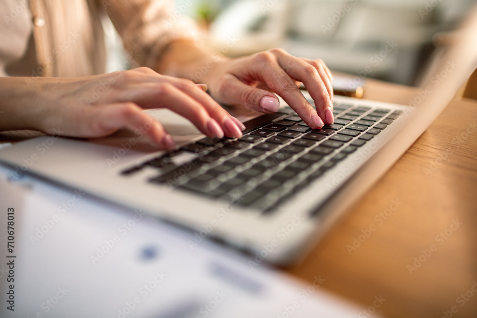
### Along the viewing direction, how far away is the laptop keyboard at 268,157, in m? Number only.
0.355

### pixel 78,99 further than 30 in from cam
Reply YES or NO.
NO

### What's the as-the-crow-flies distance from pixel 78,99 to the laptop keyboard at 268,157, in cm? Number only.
20.4

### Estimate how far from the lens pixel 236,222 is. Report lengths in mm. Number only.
272

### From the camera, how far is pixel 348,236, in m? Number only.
0.303

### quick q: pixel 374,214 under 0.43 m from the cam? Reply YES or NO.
YES

